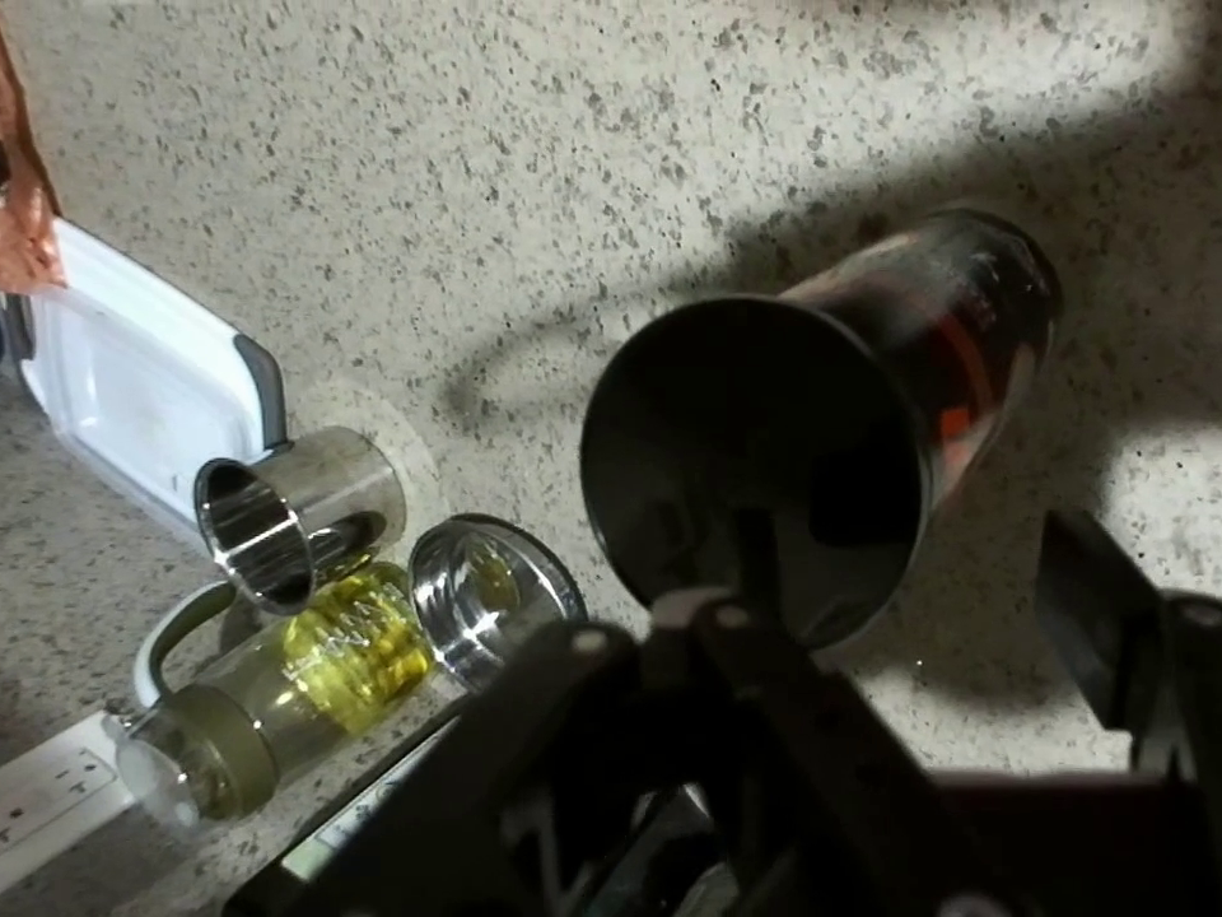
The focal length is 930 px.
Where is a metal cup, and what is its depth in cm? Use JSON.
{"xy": [299, 511], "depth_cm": 56.2}
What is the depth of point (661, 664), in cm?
12.2
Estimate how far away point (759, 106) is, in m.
0.402
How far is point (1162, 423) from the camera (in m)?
0.365
